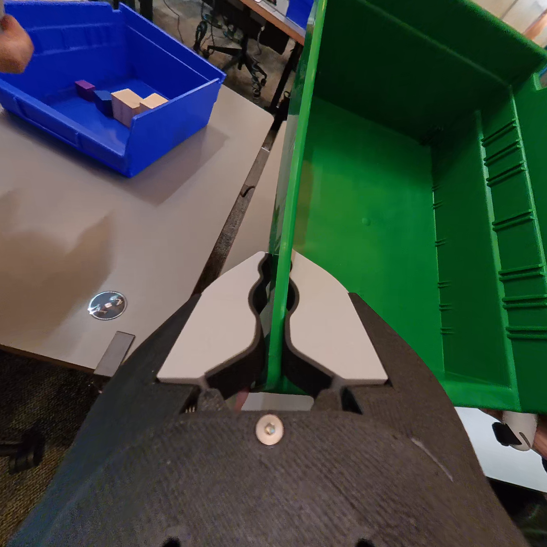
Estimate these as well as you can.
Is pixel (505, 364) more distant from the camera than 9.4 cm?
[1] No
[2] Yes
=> 2
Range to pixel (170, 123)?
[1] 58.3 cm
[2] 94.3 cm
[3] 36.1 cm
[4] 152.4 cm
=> 3
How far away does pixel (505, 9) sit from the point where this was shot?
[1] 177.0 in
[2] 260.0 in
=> 1
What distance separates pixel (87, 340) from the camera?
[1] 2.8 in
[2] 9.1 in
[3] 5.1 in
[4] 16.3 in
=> 2
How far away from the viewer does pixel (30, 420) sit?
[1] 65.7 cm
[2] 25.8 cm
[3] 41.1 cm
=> 1
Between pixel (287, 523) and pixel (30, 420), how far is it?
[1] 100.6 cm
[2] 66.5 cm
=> 1
